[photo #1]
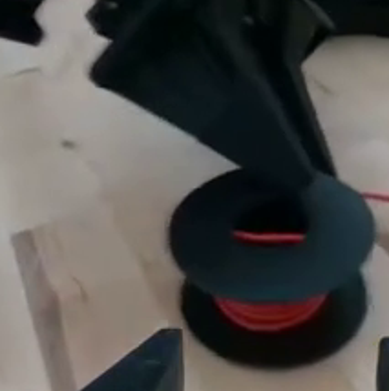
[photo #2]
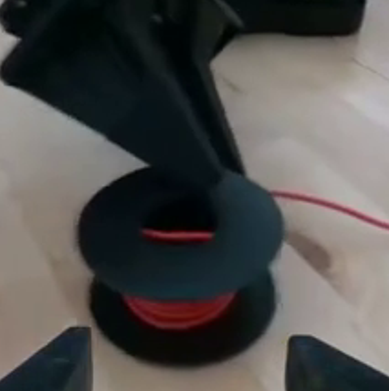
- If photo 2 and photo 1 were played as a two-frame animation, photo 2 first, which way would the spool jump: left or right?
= right
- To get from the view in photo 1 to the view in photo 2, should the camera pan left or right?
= right
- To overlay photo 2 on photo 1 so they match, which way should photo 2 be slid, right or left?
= right
